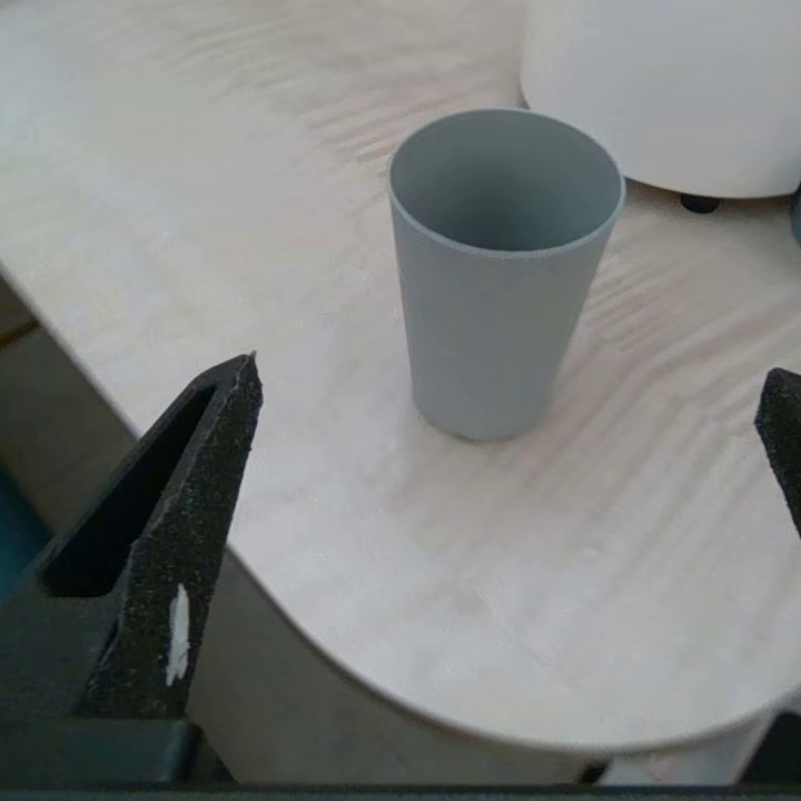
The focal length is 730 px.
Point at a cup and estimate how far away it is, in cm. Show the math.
Position in the image: (505, 181)
Opposite edges: (420, 412), (534, 112)
Span in the image = sqrt((534 - 420)**2 + (412 - 112)**2) = 321 px
Real span ~ 13.4 cm
Depth = focal length * real span / span in the image = 730 * 13.4 / 321 = 30.5 cm
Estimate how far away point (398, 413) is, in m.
0.341
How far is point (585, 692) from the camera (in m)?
0.266
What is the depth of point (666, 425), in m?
0.340
